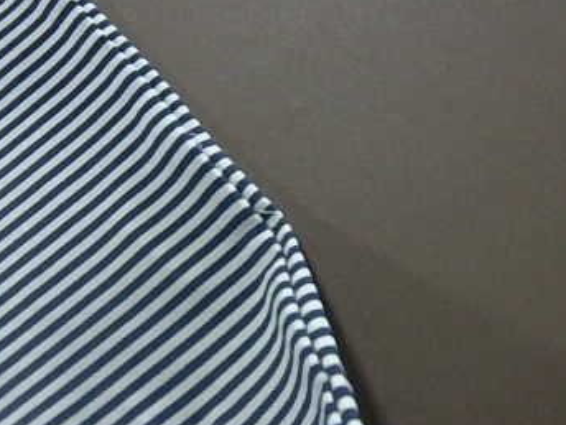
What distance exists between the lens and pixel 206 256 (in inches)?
9.25

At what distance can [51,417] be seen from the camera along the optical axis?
0.240m

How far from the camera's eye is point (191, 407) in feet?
0.751

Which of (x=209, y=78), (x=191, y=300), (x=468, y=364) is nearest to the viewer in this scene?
(x=468, y=364)

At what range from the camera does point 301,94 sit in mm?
245

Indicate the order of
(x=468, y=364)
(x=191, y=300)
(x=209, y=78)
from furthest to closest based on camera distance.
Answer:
(x=209, y=78)
(x=191, y=300)
(x=468, y=364)

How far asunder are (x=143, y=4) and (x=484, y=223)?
143mm

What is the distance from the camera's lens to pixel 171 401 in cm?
23.1

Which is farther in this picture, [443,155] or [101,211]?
[101,211]

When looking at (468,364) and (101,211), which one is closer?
(468,364)

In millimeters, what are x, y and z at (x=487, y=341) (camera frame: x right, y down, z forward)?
(57, 36, 211)

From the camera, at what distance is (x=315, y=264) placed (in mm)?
231

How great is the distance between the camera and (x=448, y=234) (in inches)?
8.69

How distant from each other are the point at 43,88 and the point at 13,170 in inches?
1.19

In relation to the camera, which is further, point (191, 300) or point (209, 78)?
point (209, 78)

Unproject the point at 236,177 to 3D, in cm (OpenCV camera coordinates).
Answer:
(-1.4, -1.1, 23.9)

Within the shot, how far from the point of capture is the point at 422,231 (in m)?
0.223

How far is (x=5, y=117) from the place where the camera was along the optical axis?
0.893ft

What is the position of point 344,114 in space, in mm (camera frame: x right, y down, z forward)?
(20, -31, 239)

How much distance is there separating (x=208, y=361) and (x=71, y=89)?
0.105 m

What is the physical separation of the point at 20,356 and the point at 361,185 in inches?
4.64

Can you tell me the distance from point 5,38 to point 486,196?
17.9 centimetres

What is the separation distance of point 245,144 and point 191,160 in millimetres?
18
